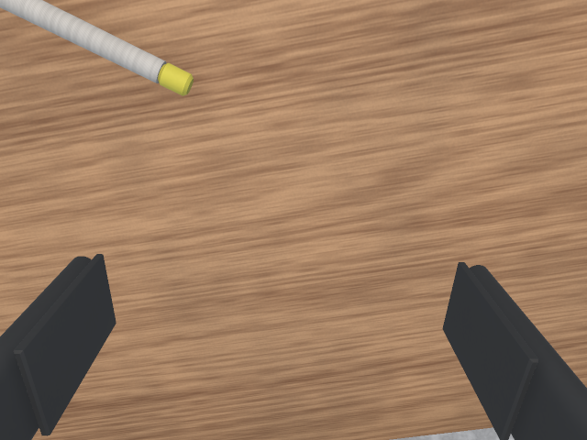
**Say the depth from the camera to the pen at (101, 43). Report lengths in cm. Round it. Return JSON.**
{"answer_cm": 12}

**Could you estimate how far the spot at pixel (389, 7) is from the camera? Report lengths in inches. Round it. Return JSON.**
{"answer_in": 5}

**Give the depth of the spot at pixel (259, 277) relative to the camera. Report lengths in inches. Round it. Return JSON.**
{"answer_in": 6}

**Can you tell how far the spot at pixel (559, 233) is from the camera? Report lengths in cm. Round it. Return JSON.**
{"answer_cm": 15}

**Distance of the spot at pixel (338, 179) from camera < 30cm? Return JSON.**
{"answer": true}

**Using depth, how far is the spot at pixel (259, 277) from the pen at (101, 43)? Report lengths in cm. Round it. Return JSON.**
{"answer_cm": 10}

